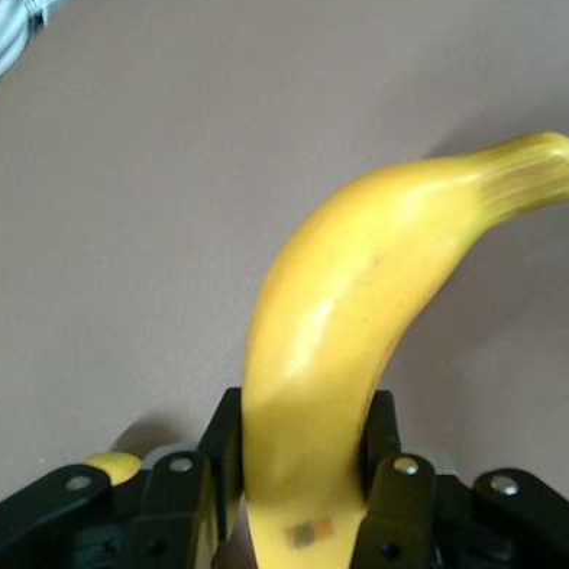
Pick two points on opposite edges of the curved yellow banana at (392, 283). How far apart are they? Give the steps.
True size: about 10.3 cm
Opposite edges: (249, 512), (474, 153)
Size in pixels = sqrt((474 - 249)^2 + (512 - 153)^2) = 424 px
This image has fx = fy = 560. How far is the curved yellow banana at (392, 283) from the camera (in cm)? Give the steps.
Depth = focal length * true size / size in pixels = 560 * 10.3 / 424 = 13.6 cm
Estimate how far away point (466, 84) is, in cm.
21.9
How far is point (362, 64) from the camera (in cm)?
22.8
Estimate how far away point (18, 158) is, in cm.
26.2
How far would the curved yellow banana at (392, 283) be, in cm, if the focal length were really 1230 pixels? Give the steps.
Depth = focal length * true size / size in pixels = 1230 * 10.3 / 424 = 29.9 cm
